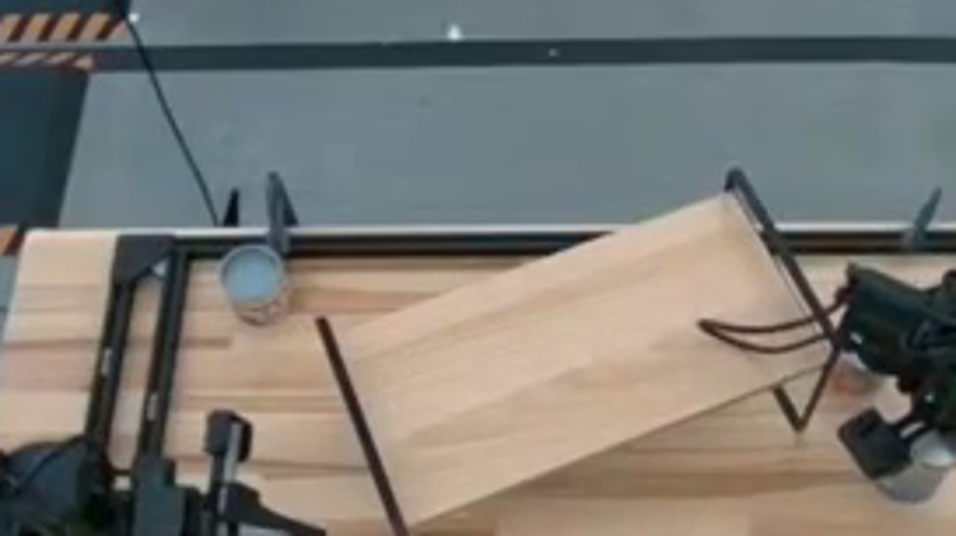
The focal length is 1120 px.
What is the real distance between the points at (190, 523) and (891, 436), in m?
0.564
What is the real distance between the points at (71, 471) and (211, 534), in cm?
11.6
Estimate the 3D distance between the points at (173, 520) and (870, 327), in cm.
53.5
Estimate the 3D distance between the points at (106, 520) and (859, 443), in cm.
60.1
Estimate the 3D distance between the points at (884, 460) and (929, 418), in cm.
5.3
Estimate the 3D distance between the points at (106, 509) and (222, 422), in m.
0.109
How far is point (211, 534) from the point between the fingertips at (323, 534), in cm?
8.5
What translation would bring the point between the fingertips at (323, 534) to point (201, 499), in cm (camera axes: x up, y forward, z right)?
2.7, -0.2, -9.4
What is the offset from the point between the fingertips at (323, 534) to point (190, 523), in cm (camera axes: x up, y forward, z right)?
1.0, -1.9, -9.6
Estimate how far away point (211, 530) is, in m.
0.856
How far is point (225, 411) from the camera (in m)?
0.858
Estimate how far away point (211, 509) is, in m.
0.854
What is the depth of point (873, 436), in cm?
93.3
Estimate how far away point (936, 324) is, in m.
0.823
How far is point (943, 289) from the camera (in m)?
0.835
